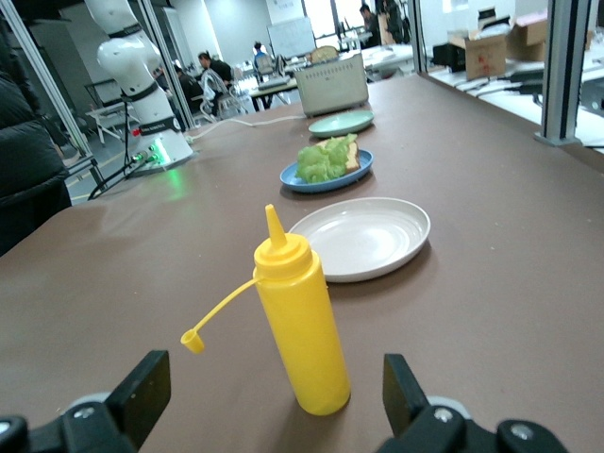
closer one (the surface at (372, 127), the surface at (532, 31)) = surface at (372, 127)
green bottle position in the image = Not found.
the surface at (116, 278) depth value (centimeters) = 59.2
